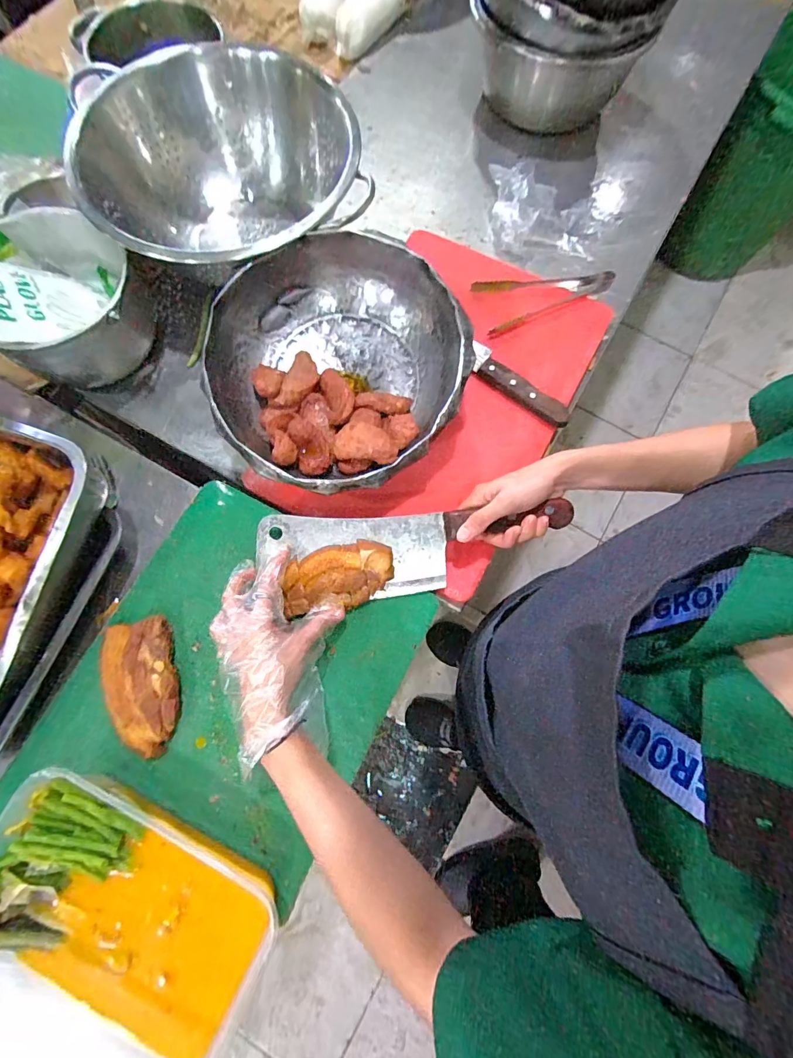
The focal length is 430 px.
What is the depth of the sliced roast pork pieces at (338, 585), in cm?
43.7
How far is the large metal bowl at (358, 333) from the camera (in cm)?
47.9
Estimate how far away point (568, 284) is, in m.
0.55
